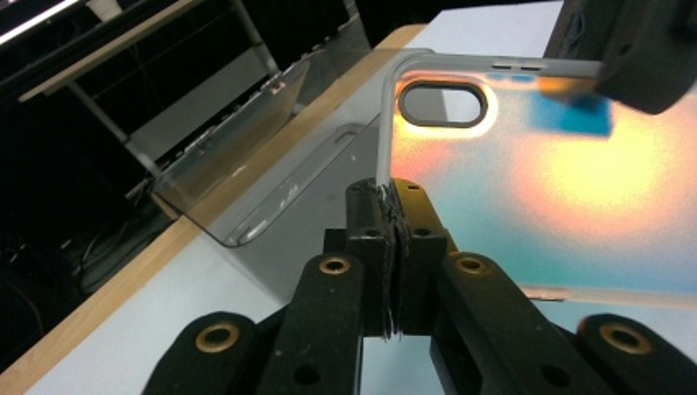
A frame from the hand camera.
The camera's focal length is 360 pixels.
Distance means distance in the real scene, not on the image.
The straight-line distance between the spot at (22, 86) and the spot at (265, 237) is 1117mm.
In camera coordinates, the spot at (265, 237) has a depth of 220mm.
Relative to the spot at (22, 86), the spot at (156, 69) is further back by 655mm.
